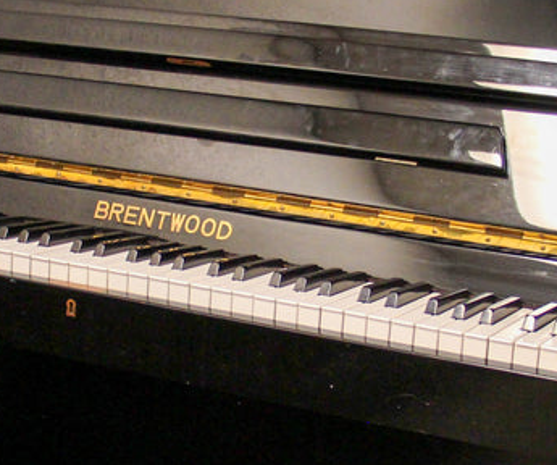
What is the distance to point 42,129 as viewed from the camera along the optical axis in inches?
64.8

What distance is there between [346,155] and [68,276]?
36 cm

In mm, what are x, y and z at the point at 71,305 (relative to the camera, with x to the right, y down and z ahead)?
(-226, 81, 1380)

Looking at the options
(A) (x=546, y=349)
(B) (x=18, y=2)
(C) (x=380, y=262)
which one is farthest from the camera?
(B) (x=18, y=2)

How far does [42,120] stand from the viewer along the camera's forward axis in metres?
1.65

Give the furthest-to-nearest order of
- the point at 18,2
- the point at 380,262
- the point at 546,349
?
1. the point at 18,2
2. the point at 380,262
3. the point at 546,349

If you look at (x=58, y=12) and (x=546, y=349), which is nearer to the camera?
(x=546, y=349)

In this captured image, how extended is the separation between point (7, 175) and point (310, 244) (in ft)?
1.42

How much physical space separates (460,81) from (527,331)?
0.37m

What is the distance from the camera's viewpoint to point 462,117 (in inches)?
57.6

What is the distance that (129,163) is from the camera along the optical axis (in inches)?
62.7

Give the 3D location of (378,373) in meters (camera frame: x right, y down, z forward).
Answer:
(0.10, 0.14, 1.24)

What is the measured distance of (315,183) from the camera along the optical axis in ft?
4.92

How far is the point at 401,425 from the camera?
1.25 m

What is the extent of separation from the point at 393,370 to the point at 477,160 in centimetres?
31

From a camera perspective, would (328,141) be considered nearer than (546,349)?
No

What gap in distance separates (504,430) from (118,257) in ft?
1.58

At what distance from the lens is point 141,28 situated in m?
1.62

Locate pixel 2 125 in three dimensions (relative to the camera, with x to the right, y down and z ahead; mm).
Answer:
(-361, -139, 1668)

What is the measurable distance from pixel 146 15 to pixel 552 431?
774 millimetres

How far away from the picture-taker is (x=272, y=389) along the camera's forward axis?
130 cm

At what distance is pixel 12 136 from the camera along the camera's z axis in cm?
166
